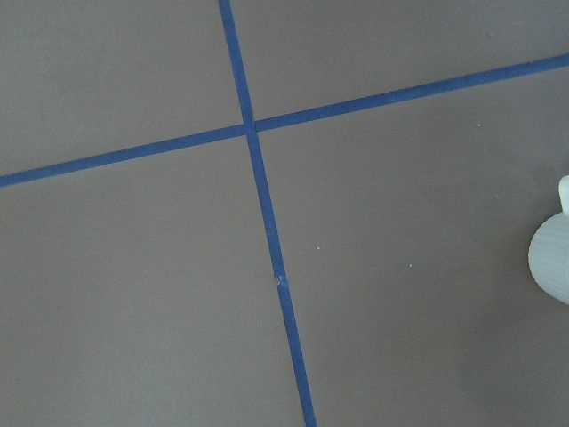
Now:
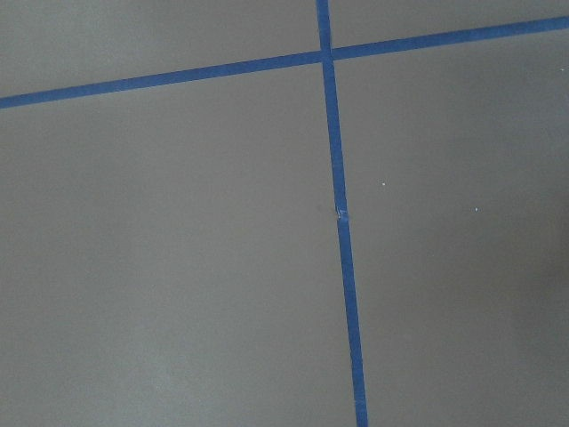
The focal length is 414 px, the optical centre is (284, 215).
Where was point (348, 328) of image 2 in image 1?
[299, 390]
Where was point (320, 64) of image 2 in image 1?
[244, 137]
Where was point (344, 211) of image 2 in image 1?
[283, 276]
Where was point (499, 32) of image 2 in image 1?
[413, 93]
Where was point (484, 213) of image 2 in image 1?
[416, 268]
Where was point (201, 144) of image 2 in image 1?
[136, 223]
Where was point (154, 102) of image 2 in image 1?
[86, 185]
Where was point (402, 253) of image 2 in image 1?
[342, 313]
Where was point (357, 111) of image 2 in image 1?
[286, 179]
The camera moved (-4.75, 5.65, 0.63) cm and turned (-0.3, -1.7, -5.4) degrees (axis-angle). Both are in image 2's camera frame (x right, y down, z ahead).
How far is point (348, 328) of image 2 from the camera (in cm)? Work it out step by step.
Match in image 1: (299, 390)
Lens distortion: small
Corrected for the turn = (299, 390) rotated by (0.3, 1.7, 5.4) degrees = (295, 389)
Disparity in y = 389 - 328 = 61 px
Pixels from centre = 389 - 215 = 174 px
Depth = (focal length * move down - pixels from centre * move ahead) / disparity = (414 * 5.65 - 174 * 0.63) / 61 = (2339.1 - 109.62) / 61 = 2229.48 / 61 = 36.5 cm
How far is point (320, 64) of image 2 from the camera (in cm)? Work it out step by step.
Match in image 1: (244, 137)
Lens distortion: small
Corrected for the turn = (244, 137) rotated by (0.3, 1.7, 5.4) degrees = (264, 132)
Disparity in y = 132 - 64 = 68 px
Pixels from centre = 132 - 215 = -83 px
Depth = (focal length * move down - pixels from centre * move ahead) / disparity = (414 * 5.65 - (-83) * 0.63) / 68 = (2339.1 - (-52.29)) / 68 = 2391.39 / 68 = 35.2 cm
